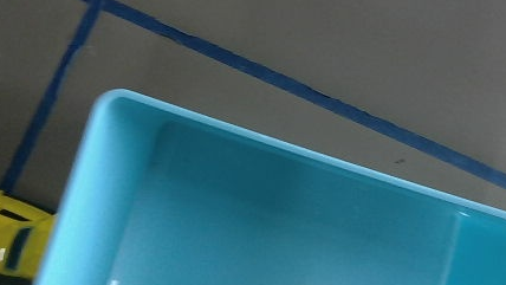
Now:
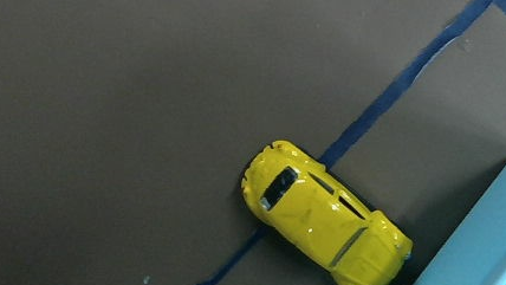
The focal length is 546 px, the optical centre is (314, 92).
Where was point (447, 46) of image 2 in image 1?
[76, 57]
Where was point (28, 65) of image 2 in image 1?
out of view
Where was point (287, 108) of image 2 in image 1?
out of view
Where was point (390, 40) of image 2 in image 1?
[27, 68]
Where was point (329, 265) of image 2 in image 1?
[6, 270]
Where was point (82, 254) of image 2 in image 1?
out of view
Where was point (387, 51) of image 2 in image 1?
[27, 78]
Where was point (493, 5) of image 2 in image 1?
[102, 11]
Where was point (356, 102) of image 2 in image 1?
[15, 128]
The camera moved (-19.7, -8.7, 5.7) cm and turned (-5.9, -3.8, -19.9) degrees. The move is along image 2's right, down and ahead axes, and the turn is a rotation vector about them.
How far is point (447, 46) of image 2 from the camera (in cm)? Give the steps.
In image 1: (76, 57)
Lens distortion: small
Without the rotation = (76, 57) rotated by (5.9, 3.8, 19.9) degrees = (149, -70)
Shift in x = 149 - 447 = -298 px
Pixels from centre = 149 - 314 = -165 px
Depth = (focal length * move right - pixels from centre * move ahead) / shift = (546 * (-19.7) - (-165) * 5.7) / (-298) = (-10756.2 - (-940.5)) / (-298) = -9815.7 / (-298) = 32.9 cm
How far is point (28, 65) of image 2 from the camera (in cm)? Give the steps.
In image 1: out of view, so can't triangulate
Depth ≈ 33.5 cm
